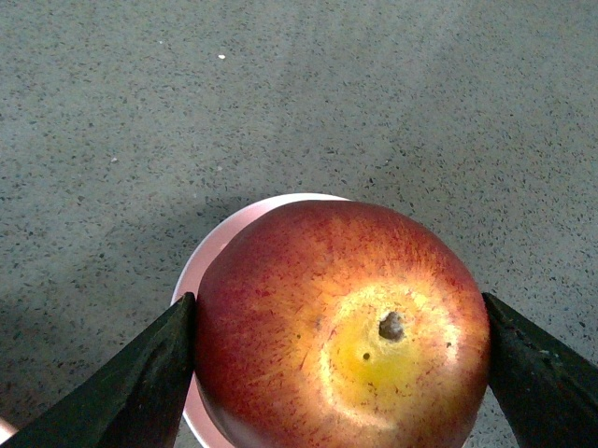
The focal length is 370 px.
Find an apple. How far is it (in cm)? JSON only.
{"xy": [343, 327], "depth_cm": 7.5}
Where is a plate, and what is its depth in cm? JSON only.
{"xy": [215, 235], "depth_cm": 15.4}
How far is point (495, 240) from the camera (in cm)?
23.5
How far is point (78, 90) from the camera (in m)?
0.23
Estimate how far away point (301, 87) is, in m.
0.26
